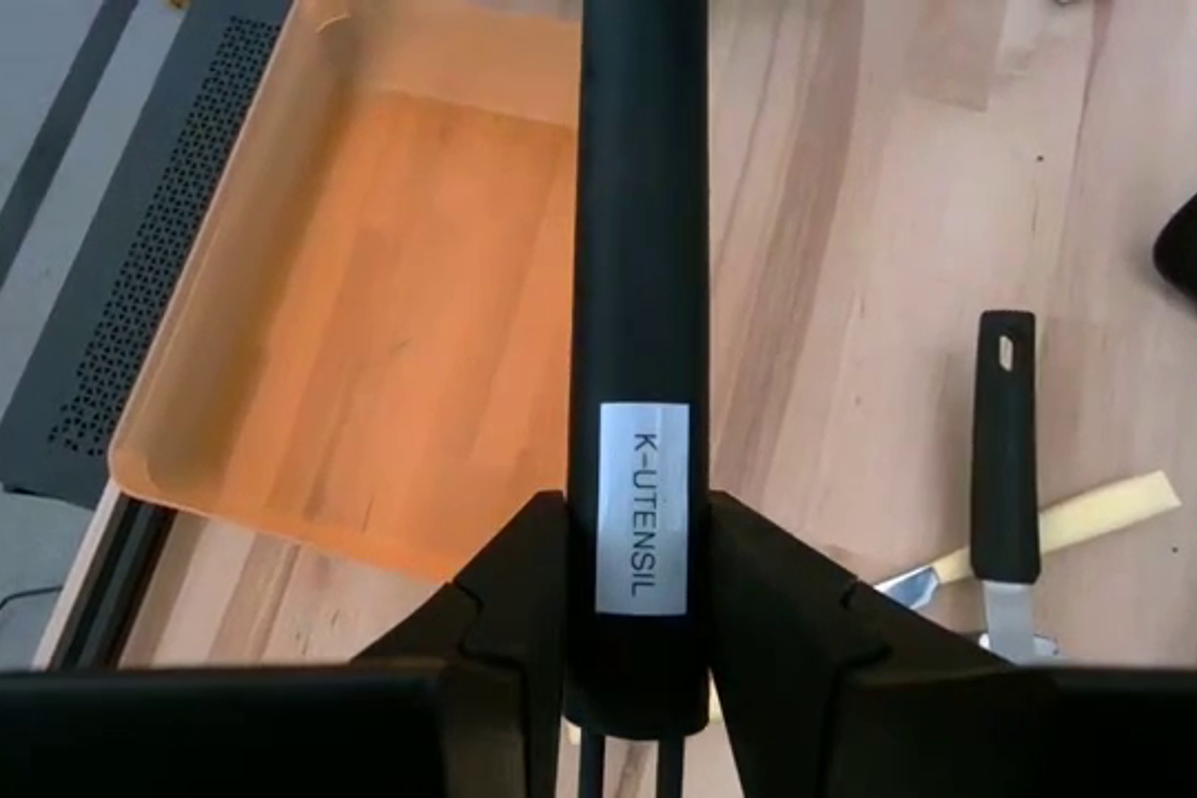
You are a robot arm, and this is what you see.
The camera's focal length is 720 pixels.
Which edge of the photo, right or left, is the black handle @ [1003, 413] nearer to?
Right.

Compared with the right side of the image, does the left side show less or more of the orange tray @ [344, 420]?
More.

